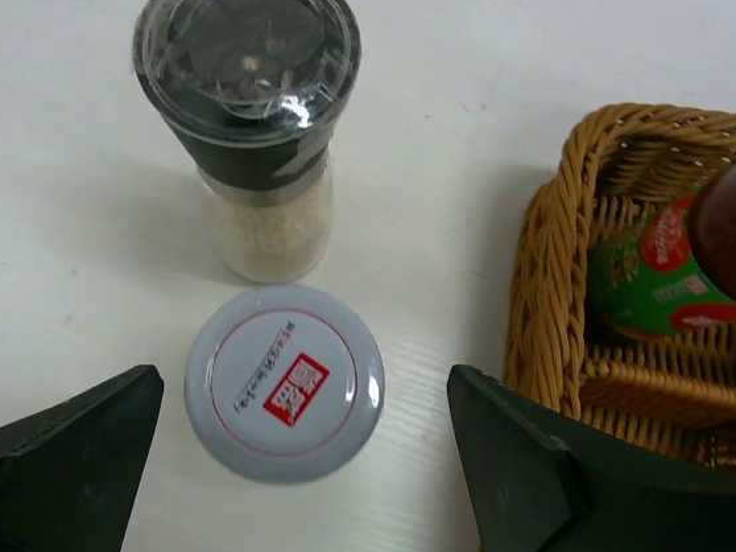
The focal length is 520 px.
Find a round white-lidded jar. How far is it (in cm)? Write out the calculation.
Pixel: (284, 384)
Edges: (185, 384), (384, 384)
Size in the image = 384 - 185 = 199 px
True size ≈ 6.1 cm
Distance = focal length · true size / size in the image = 520 · 6.1 / 199 = 15.9 cm
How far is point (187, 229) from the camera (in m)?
0.27
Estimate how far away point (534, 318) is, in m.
0.22
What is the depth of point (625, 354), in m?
0.25
